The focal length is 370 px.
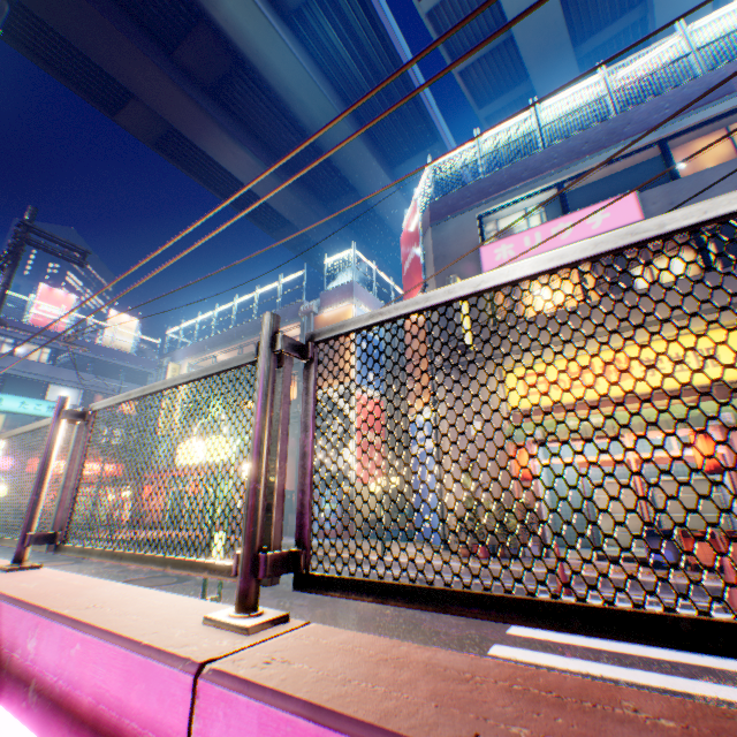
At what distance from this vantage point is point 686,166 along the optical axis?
10750mm

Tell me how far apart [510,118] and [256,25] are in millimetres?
21581

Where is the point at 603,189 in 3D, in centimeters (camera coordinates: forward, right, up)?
(1194, 763, 580)

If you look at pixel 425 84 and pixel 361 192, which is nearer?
pixel 425 84

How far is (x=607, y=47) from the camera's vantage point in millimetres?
20188

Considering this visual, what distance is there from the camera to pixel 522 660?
403cm

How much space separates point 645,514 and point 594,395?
3041 mm

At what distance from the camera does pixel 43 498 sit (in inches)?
112

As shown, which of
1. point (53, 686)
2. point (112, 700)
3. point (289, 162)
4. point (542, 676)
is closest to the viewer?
point (542, 676)

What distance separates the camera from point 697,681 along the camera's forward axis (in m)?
3.52

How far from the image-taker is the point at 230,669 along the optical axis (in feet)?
3.32

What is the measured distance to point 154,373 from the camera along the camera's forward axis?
38.6 m

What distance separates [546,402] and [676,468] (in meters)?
4.66

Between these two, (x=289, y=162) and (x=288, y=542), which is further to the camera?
(x=289, y=162)

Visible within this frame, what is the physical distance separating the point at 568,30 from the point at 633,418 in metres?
22.2

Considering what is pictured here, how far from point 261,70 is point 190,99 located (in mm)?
4936

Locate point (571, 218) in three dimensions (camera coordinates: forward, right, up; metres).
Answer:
(11.44, 6.31, 4.66)

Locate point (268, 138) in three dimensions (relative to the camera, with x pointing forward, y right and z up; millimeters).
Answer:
(26266, -7100, 16375)

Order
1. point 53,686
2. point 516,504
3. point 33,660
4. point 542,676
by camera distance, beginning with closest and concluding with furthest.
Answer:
1. point 542,676
2. point 53,686
3. point 33,660
4. point 516,504

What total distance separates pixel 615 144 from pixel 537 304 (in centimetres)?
541

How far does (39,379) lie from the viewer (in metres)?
30.6

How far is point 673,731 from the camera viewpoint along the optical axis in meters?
0.72

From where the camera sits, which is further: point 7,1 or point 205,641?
point 7,1
